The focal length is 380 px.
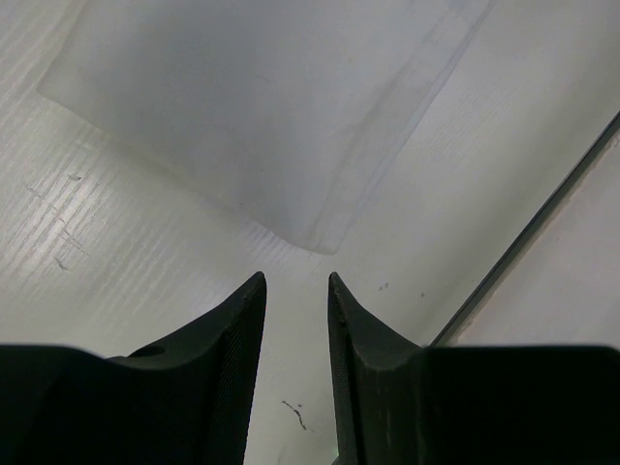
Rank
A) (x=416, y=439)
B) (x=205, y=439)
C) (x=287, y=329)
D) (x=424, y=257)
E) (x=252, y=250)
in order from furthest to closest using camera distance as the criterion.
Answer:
(x=424, y=257), (x=287, y=329), (x=252, y=250), (x=205, y=439), (x=416, y=439)

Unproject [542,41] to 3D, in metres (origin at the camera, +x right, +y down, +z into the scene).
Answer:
(0.167, -0.140, 0.270)

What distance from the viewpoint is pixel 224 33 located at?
0.638 feet

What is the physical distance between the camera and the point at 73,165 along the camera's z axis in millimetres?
192

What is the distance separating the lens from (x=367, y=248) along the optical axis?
0.897ft

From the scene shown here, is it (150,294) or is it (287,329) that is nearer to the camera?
(150,294)

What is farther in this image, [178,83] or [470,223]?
[470,223]

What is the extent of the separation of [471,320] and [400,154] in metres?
0.169

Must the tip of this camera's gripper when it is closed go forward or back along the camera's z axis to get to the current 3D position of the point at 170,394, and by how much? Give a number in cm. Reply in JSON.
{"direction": "back", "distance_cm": 10.0}

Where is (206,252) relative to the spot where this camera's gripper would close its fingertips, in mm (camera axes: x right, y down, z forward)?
(-57, -7, 82)

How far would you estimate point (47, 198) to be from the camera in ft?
0.632

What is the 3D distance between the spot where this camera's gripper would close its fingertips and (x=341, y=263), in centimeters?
12.3

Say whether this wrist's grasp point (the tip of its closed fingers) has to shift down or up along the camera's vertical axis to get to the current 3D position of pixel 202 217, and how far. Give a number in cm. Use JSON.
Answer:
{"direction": "up", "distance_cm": 2.8}

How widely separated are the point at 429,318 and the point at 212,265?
0.188 m

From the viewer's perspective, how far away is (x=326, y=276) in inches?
10.58

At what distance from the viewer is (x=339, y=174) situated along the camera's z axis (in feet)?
0.807

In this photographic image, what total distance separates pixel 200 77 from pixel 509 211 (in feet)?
0.847

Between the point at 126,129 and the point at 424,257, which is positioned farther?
the point at 424,257

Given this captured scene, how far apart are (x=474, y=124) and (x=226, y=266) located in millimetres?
200

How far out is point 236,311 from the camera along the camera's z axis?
101 mm

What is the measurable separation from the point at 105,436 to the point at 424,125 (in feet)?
0.844

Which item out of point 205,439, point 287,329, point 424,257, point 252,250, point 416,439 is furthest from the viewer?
point 424,257

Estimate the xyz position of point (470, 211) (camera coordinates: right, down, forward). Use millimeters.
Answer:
(126, -19, 297)

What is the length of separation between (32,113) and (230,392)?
0.575 feet

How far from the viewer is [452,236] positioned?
0.299m

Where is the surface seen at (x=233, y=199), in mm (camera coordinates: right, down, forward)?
(-45, -22, 226)

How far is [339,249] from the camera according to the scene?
0.869ft
